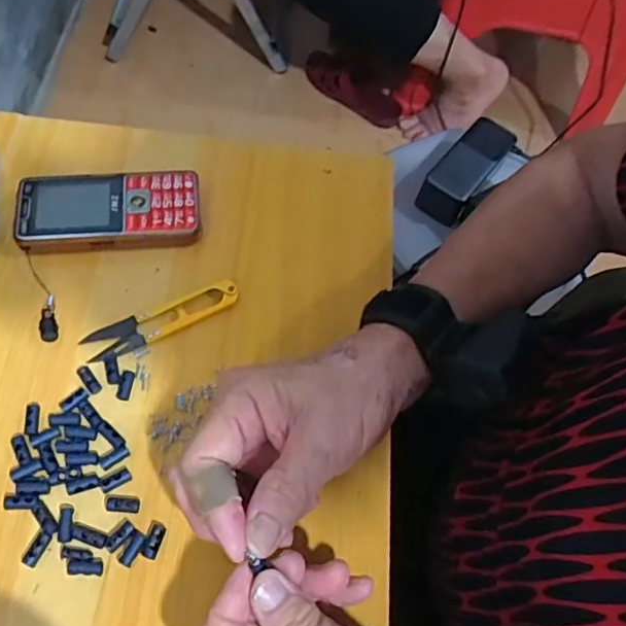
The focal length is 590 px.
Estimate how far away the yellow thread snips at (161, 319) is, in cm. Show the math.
Opposite edges: (79, 345), (234, 283)
Actual size parallel to the image plane ≈ 11.1 cm
Size in the image = √((234 − 79)² + (345 − 283)²) = 167 px
Distance from the camera = focal length × actual size ÷ size in the image = 590 × 11.1 ÷ 167 = 39.2 cm
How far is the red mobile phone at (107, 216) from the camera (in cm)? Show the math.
Opposite edges: (14, 215), (199, 208)
Actual size parallel to the image plane ≈ 13.2 cm
Size in the image = √((199 − 14)² + (215 − 208)²) = 185 px
Distance from the camera = focal length × actual size ÷ size in the image = 590 × 13.2 ÷ 185 = 42.1 cm
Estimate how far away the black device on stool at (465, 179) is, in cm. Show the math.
Opposite edges: (499, 125), (428, 216)
Actual size parallel to the image plane ≈ 13.8 cm
Size in the image = √((499 − 428)² + (216 − 125)²) = 115 px
Distance from the camera = focal length × actual size ÷ size in the image = 590 × 13.8 ÷ 115 = 70.8 cm
